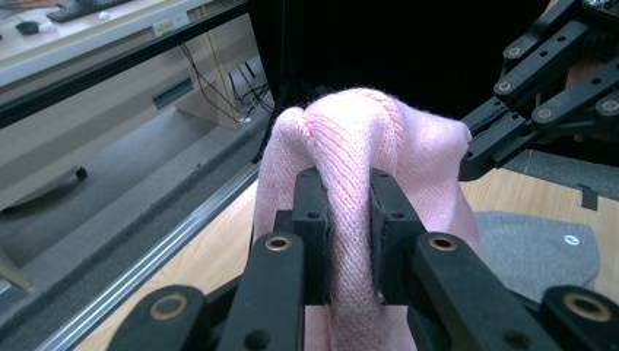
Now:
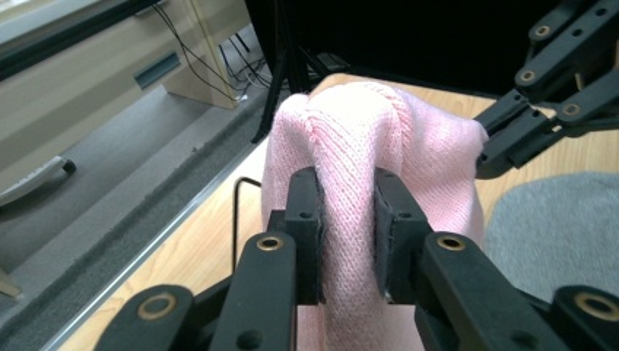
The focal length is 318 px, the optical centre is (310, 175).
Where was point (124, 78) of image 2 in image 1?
[144, 98]
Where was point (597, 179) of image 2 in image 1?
[501, 216]
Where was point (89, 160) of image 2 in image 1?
[100, 167]
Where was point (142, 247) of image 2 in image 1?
[146, 251]
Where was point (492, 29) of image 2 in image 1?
[466, 81]
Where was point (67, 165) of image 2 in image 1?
[80, 172]
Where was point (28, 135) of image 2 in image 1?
[57, 144]
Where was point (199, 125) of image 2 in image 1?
[204, 142]
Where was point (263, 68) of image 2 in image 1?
[266, 93]
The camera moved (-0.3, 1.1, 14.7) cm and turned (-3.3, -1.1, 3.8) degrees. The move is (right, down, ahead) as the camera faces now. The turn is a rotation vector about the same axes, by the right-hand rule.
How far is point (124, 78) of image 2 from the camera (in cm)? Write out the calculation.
Same point in image 1: (144, 98)
Lens distortion: small
Corrected for the turn = (144, 98) rotated by (3.3, 1.1, -3.8) degrees = (144, 90)
Disparity in x = 144 - 124 = 20 px
Pixels from centre = 144 - 310 = -166 px
Depth = (focal length * move right - pixels from centre * move ahead) / disparity = (318 * (-0.3) - (-166) * 14.7) / 20 = (-95.4 - (-2440.2)) / 20 = 2344.8 / 20 = 117.2 cm
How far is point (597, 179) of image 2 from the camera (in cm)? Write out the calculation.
Same point in image 1: (501, 216)
Lens distortion: small
Corrected for the turn = (501, 216) rotated by (3.3, 1.1, -3.8) degrees = (510, 185)
Disparity in x = 510 - 597 = -87 px
Pixels from centre = 510 - 310 = 200 px
Depth = (focal length * move right - pixels from centre * move ahead) / disparity = (318 * (-0.3) - 200 * 14.7) / (-87) = (-95.4 - 2940) / (-87) = -3035.4 / (-87) = 34.9 cm
